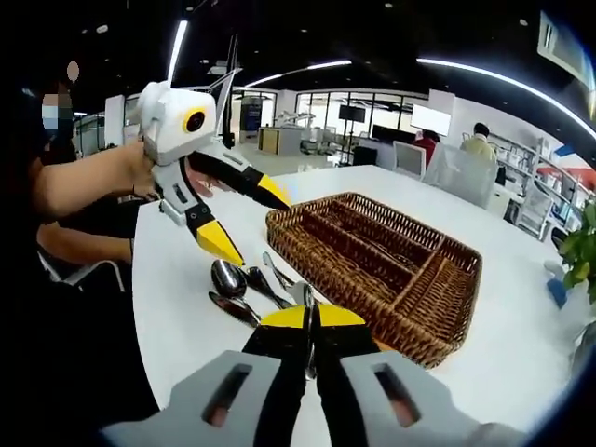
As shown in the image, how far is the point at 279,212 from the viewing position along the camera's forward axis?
358mm

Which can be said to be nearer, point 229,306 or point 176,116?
point 176,116

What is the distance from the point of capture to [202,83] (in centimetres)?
413.1

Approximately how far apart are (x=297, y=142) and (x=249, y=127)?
1.860m

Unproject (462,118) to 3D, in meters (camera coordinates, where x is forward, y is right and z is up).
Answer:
(3.126, 3.621, 2.314)

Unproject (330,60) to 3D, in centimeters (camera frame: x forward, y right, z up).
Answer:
(349.6, 50.9, 362.1)

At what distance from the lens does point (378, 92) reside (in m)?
4.524

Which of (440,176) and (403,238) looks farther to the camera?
(440,176)

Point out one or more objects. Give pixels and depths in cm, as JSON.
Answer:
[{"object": "brown wicker tray", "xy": [438, 279], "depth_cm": 27.4}]

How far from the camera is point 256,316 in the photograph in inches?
8.28

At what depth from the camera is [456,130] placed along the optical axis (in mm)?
3333

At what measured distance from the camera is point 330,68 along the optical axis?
159.04 inches

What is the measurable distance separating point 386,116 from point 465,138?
2257mm

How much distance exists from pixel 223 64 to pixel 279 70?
156.7 centimetres

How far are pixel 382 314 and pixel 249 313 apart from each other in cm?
15.4

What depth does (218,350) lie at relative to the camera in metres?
0.160

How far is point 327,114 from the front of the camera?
5.314m

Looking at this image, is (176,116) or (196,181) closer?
(176,116)
